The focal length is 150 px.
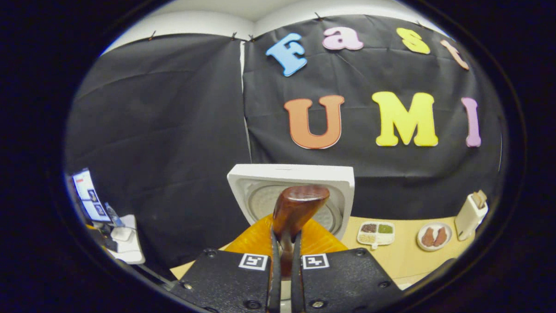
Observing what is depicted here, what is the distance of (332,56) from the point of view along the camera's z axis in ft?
1.937

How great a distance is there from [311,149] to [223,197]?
24.77 inches

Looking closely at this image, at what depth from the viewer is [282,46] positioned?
2.141ft

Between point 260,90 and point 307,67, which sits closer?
point 307,67

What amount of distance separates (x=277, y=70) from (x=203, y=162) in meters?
0.767

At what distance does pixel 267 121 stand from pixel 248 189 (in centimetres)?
59.6

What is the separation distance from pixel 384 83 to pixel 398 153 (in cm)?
40.1

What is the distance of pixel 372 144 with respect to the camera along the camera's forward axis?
2.000ft

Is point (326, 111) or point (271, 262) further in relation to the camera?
point (326, 111)

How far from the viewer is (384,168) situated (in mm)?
586

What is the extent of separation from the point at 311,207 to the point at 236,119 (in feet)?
2.505

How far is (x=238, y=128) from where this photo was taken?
0.763 meters

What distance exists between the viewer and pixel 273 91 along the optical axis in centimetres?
75.3

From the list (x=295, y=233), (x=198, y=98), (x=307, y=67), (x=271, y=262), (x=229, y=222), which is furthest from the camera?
(x=229, y=222)

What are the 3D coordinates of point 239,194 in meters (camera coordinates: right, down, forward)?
(-0.079, 0.087, 0.286)

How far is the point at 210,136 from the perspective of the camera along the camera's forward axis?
795 mm

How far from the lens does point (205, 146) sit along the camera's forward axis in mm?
813

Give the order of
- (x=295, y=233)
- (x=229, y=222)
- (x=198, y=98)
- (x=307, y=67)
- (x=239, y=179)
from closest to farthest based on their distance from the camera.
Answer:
(x=295, y=233)
(x=239, y=179)
(x=307, y=67)
(x=198, y=98)
(x=229, y=222)

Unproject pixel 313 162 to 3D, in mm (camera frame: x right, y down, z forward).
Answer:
(180, 38, 746)

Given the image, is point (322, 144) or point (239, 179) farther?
point (322, 144)

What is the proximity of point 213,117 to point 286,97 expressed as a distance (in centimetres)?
43.0

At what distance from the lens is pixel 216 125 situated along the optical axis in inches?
30.58

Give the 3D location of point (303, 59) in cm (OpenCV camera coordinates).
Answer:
(13.4, -60.7, 64.4)
